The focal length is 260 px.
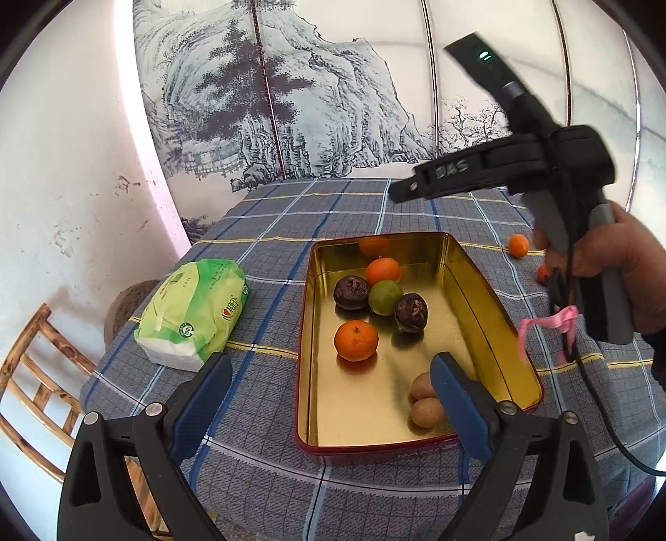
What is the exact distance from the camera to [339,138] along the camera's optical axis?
687mm

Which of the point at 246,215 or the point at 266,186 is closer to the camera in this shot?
the point at 246,215

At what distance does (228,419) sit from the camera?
18.9cm

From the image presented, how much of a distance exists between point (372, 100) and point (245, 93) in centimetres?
38.6

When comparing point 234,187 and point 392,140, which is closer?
point 392,140

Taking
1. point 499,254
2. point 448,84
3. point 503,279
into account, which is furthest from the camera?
point 448,84

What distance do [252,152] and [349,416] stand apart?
2.641 feet

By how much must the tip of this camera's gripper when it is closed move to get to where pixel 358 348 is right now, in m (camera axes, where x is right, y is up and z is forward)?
(0.023, -0.021, 0.080)

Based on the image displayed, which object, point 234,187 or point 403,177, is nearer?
point 403,177

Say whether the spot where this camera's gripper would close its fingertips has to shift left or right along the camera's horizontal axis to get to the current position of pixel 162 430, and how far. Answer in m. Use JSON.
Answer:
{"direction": "left", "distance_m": 0.052}

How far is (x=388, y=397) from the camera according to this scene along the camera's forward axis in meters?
0.197

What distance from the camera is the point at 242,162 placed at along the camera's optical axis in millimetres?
751

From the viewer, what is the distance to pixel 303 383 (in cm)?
17.7

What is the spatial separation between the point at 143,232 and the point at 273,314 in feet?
2.909

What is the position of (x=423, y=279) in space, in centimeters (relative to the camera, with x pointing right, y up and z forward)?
(11.4, 0.4, 30.5)

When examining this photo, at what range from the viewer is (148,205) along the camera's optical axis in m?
0.810

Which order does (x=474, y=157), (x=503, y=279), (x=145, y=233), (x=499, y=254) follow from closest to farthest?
1. (x=474, y=157)
2. (x=503, y=279)
3. (x=499, y=254)
4. (x=145, y=233)

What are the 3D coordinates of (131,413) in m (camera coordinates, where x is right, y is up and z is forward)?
(-0.215, -0.141, 0.186)

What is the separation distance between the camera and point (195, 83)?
1.816 ft

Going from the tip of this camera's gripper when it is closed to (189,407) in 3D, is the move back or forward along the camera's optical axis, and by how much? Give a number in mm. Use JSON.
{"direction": "back", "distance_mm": 63}

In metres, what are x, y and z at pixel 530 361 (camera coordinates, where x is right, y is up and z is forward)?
(0.150, -0.060, 0.143)

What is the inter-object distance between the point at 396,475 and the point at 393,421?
0.047m

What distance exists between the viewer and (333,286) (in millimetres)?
315

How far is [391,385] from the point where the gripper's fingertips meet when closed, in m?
0.105

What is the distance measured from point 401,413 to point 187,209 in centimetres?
102.3

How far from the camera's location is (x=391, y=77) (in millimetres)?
543

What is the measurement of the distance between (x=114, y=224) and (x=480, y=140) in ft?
4.159
